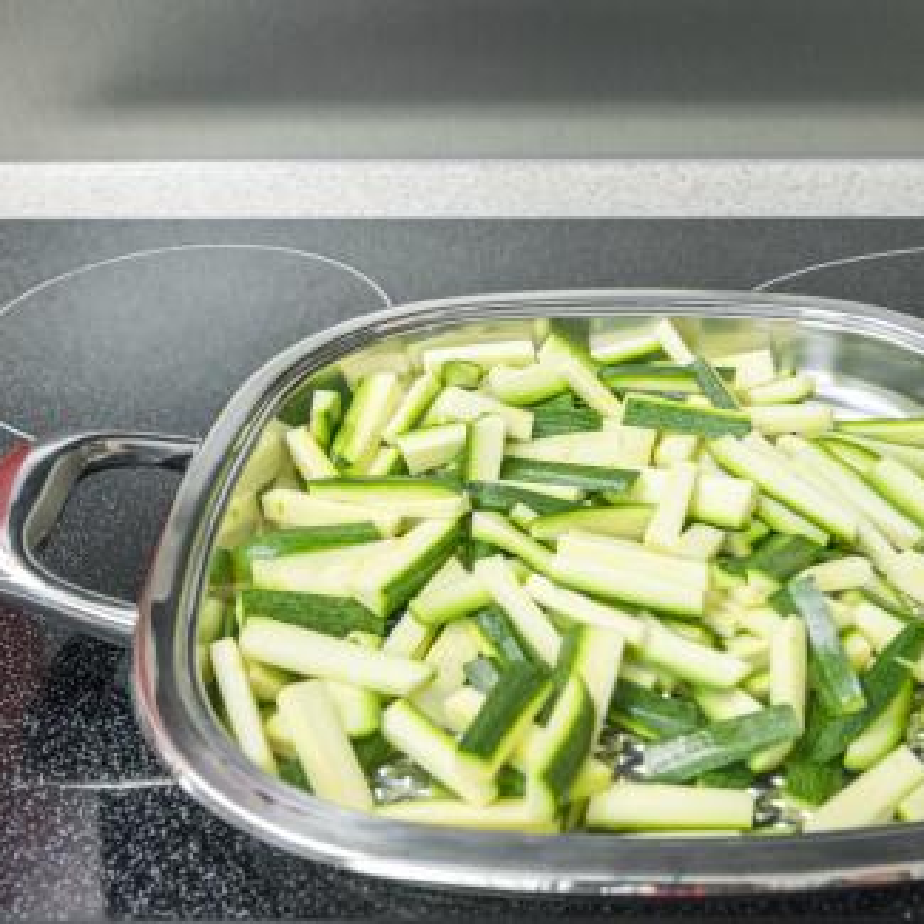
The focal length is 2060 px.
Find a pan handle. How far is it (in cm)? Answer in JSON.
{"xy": [35, 516], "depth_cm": 60.5}
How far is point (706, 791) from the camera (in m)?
0.55
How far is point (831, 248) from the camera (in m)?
0.87
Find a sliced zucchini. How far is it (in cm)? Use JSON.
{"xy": [331, 658], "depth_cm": 58.0}
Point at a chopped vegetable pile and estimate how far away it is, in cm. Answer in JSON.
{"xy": [618, 601], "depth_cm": 59.8}
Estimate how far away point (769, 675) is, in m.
0.59
